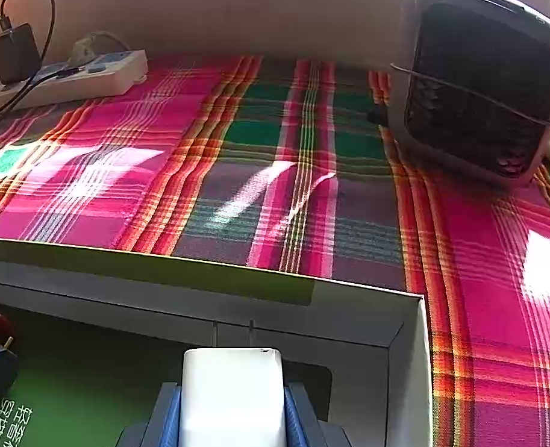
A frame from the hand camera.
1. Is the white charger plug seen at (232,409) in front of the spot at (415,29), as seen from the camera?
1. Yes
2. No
1
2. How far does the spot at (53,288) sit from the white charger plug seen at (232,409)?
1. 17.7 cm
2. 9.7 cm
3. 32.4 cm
2
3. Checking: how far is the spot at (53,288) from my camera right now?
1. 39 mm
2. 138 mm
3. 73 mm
2
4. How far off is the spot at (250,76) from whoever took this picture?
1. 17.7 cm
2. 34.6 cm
2
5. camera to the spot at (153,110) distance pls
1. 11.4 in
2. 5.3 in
1
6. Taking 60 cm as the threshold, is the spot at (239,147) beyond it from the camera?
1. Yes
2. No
2
